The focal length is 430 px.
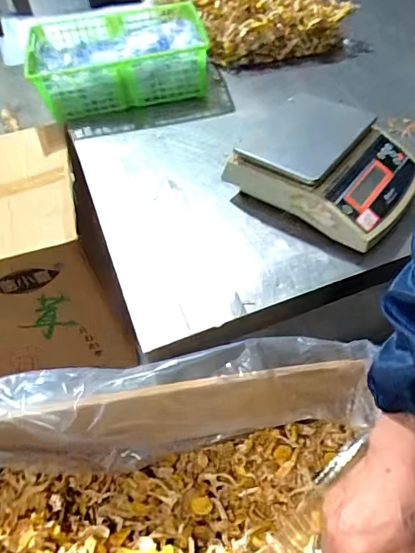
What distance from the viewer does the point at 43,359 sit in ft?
3.775

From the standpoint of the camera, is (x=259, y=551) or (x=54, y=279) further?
(x=54, y=279)

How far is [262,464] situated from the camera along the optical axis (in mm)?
631

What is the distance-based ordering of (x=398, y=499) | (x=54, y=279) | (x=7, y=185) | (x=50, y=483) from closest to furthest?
(x=398, y=499)
(x=50, y=483)
(x=54, y=279)
(x=7, y=185)

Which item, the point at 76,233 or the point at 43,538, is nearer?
the point at 43,538

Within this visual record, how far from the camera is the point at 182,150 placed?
2.604 feet

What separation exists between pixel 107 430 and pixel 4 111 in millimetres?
1892

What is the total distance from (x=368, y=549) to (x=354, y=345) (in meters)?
0.263

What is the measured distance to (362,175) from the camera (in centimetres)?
59.7

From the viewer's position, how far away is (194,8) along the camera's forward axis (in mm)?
932

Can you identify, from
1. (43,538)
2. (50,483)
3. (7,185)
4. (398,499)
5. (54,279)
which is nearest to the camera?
(398,499)

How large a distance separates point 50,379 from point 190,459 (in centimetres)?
27.8

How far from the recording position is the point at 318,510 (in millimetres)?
571

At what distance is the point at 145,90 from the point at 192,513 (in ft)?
2.412

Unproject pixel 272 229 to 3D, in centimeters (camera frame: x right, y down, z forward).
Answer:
(9.7, -6.9, 63.6)

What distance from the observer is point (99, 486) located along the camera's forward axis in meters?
0.610

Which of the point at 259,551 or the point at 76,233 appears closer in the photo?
the point at 259,551

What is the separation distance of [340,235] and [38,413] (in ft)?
1.465

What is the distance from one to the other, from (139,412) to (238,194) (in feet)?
1.176

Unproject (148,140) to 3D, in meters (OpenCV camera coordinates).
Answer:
(-0.108, -0.249, 0.810)

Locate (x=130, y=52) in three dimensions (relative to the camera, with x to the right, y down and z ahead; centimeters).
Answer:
(-14.8, -43.4, 86.7)

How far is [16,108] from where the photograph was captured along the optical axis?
214.9 centimetres

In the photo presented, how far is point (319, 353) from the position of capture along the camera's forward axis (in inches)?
21.39
